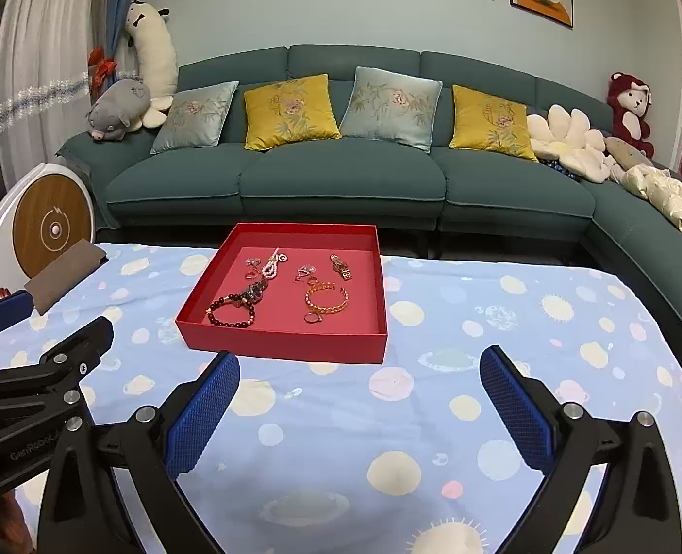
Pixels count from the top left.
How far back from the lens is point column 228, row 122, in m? 1.270 m
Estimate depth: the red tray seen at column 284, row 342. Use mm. 307 mm
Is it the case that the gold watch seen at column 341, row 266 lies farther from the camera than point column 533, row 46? no
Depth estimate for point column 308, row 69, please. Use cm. 126.8 cm
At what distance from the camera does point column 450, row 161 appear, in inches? 39.9 in
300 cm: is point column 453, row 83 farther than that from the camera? no
